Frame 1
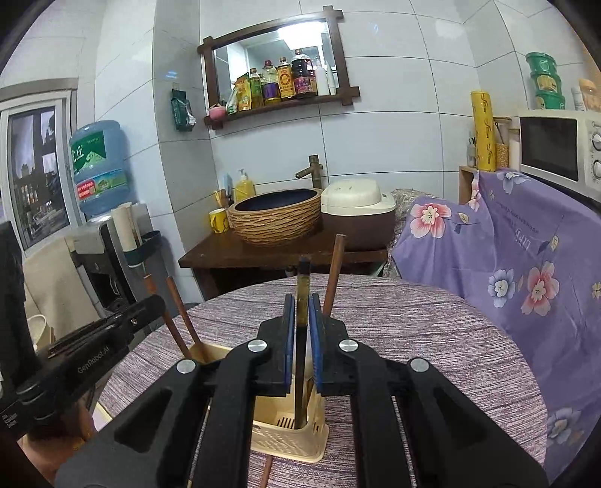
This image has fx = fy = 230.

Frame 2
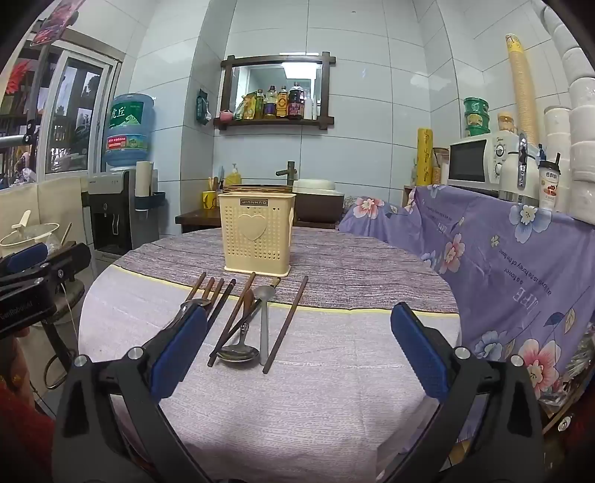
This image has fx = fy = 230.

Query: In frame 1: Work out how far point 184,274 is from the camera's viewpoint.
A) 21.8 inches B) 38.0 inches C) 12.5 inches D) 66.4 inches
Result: B
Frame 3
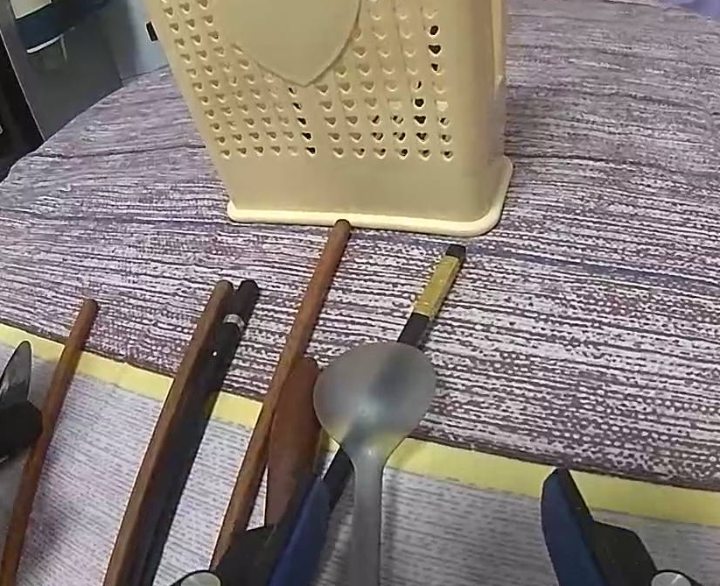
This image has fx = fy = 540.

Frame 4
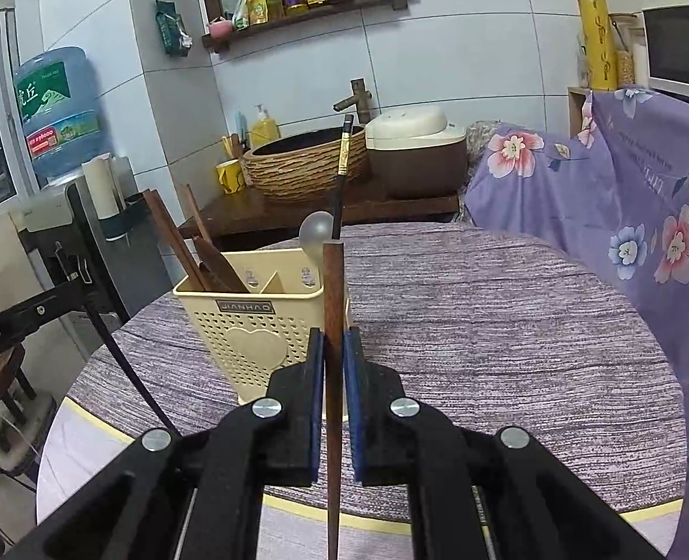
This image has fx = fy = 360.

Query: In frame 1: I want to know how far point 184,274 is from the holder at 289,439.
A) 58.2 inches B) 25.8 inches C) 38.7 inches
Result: C
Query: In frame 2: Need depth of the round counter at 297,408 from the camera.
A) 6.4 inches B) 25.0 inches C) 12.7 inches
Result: A
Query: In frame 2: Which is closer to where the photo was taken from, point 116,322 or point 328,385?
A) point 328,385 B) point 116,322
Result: A
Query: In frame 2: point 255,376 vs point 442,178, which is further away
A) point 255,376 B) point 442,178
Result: B
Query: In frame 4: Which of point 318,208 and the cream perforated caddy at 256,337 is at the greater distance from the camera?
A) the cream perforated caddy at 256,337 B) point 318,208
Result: B
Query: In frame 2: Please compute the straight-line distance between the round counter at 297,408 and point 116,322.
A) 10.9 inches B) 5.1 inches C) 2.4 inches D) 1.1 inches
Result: A
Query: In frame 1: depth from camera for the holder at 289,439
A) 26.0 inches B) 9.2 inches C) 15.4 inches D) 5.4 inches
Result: D
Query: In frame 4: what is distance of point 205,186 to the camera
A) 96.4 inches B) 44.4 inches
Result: B
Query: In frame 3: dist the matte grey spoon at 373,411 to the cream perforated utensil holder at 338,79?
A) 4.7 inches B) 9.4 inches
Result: A
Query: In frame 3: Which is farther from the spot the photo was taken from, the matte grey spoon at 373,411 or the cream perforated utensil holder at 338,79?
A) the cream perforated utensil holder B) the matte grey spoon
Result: A
